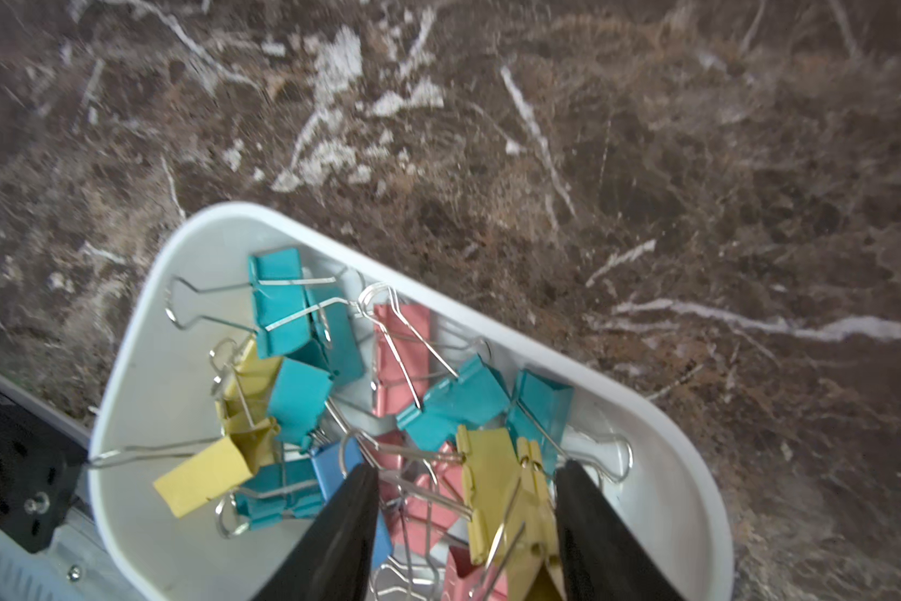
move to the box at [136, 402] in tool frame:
left 155 mm / down 38 mm / forward 65 mm
